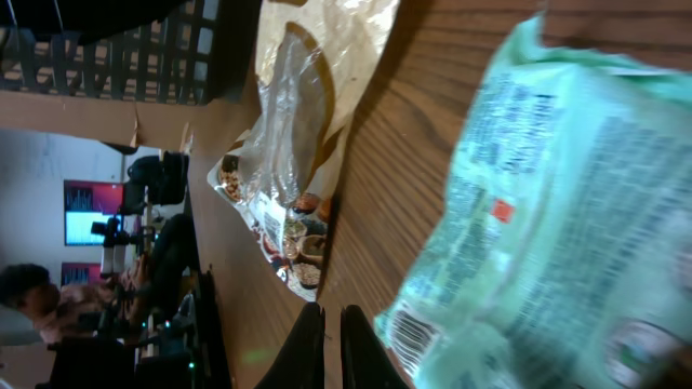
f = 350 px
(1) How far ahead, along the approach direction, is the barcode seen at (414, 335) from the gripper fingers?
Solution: 1.4 centimeters
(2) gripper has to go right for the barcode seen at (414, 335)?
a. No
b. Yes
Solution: b
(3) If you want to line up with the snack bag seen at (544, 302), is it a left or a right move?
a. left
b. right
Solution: b
